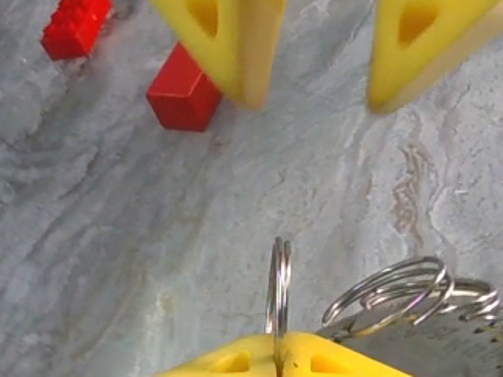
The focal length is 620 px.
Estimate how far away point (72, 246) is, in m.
0.33
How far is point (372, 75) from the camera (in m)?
0.09
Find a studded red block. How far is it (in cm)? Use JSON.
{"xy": [80, 14], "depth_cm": 45.4}
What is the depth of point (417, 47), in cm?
8.6
